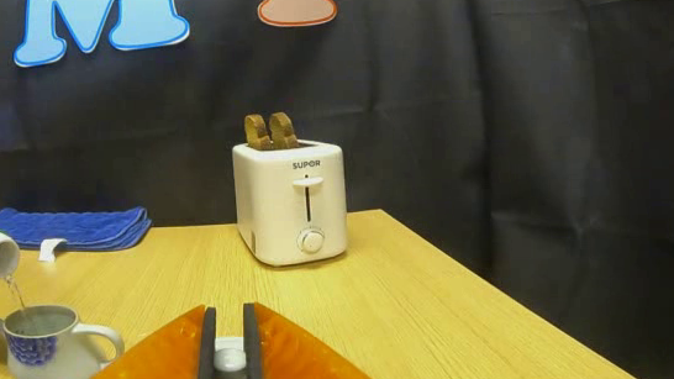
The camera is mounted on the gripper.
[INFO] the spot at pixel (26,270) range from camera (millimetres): 418
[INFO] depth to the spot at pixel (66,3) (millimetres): 547
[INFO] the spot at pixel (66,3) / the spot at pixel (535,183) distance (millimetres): 938
